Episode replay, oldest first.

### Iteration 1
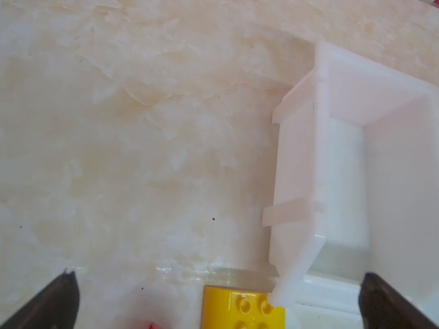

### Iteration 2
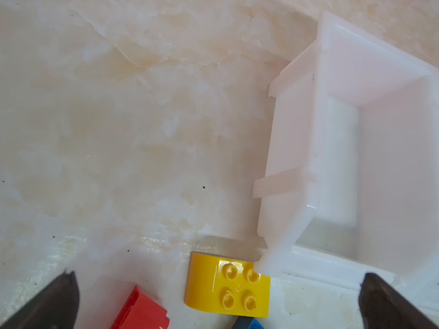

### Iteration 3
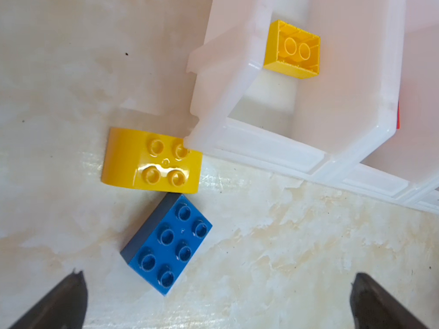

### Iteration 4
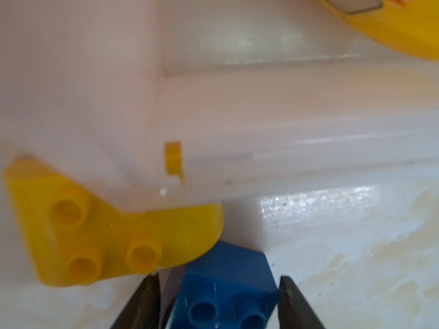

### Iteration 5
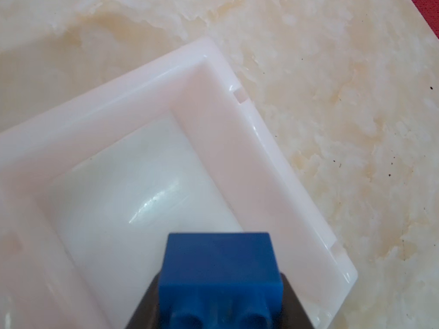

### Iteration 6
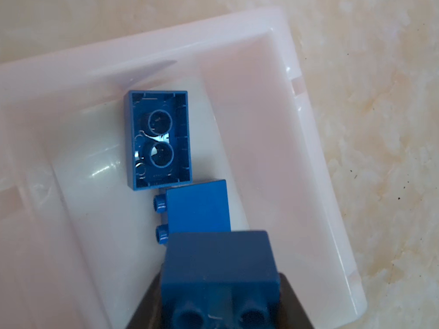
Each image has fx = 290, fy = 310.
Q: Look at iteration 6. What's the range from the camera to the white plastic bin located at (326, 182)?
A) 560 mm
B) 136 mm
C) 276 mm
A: B
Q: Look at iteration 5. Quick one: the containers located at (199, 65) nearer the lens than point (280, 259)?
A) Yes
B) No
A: A
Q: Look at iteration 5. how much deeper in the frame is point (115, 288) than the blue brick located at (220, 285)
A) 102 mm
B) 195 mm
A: A
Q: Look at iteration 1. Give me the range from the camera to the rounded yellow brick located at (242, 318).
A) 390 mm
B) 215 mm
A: B
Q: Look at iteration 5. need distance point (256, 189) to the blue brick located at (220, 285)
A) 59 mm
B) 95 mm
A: B
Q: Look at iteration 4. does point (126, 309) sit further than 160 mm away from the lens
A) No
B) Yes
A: A
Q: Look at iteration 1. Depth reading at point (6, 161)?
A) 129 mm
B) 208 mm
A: B
